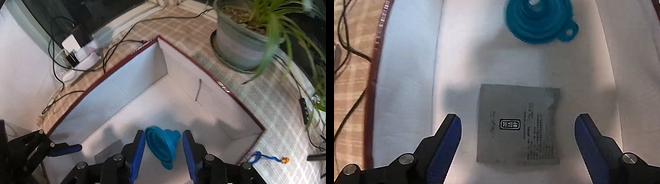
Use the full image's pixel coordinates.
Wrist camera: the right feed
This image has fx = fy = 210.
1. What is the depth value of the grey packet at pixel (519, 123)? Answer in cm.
18.3 centimeters from the camera.
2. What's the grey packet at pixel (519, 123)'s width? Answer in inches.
Around 2.7 inches across.
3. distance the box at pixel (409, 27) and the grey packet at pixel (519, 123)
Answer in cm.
Best guess: 12.6 centimeters.
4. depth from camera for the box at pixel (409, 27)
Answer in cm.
Estimated at 15.2 centimeters.
